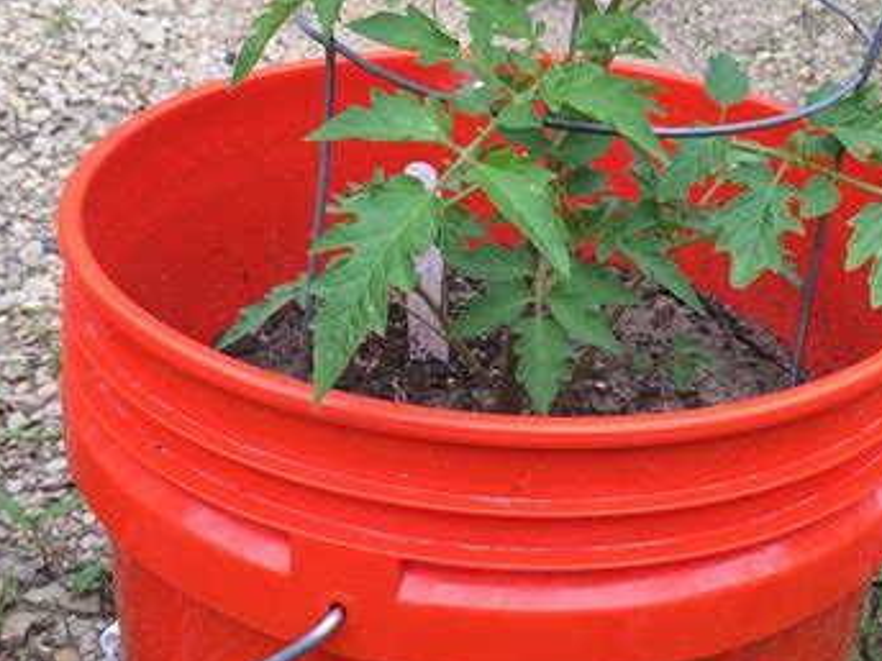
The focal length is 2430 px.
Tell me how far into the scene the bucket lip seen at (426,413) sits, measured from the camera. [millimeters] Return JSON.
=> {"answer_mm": 802}
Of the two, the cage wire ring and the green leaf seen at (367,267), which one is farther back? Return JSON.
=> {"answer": "cage wire ring"}
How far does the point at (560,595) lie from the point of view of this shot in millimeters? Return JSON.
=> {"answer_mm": 822}
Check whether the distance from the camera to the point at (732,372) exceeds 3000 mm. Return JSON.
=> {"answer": false}
